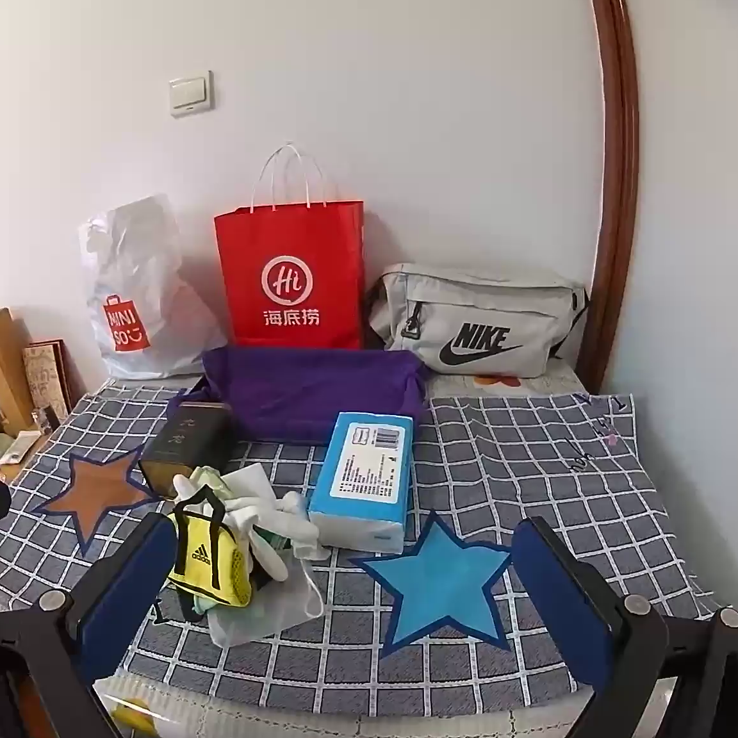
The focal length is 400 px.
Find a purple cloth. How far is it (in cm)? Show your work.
Position in the image: (285, 394)
Opposite edges: (188, 392), (423, 399)
Apparent size = √((423 − 188)² + (399 − 392)²) = 235 px
Real size ≈ 34.8 cm
Depth = focal length × real size ÷ apparent size = 400 × 34.8 ÷ 235 = 59.2 cm
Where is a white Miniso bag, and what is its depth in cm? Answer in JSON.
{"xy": [153, 327], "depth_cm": 58.5}
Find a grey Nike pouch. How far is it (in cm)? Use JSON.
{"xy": [463, 321], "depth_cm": 60.7}
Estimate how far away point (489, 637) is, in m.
0.285
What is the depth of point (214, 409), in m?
0.485
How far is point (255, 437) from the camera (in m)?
0.518
